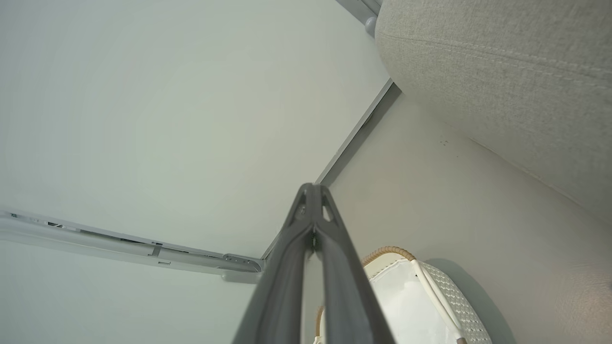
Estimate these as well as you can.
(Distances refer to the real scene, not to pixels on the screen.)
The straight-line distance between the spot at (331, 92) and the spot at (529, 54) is 54.9 cm.
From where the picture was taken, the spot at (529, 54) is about 16.4 cm away.
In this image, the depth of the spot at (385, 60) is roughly 38.5 cm.
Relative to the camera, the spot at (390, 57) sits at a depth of 35.4 cm.
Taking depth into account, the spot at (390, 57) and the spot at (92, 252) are 92.7 cm apart.
